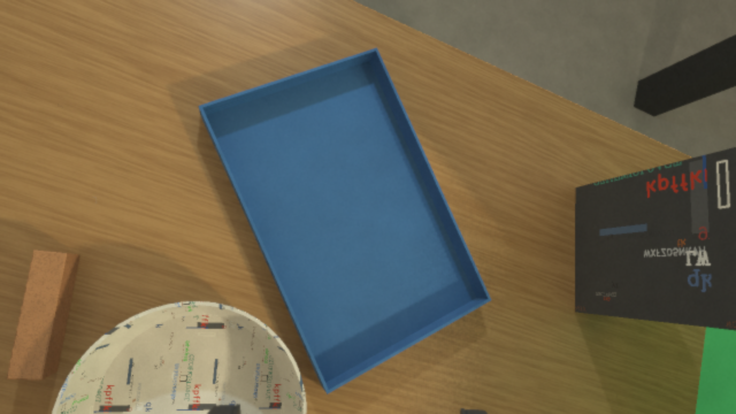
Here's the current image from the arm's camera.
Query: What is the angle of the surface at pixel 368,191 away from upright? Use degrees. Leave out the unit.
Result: 90
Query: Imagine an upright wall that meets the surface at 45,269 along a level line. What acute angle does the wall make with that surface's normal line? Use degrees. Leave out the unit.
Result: 0
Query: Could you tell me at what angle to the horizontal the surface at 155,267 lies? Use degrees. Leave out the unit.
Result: 0
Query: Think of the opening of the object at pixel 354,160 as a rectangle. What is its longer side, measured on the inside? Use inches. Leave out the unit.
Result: 9
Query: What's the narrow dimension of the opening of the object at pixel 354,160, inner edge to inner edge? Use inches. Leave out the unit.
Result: 6
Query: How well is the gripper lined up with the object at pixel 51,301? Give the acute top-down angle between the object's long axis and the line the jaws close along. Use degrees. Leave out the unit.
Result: 86
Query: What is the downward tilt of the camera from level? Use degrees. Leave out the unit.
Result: 72
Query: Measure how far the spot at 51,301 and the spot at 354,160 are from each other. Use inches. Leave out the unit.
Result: 9
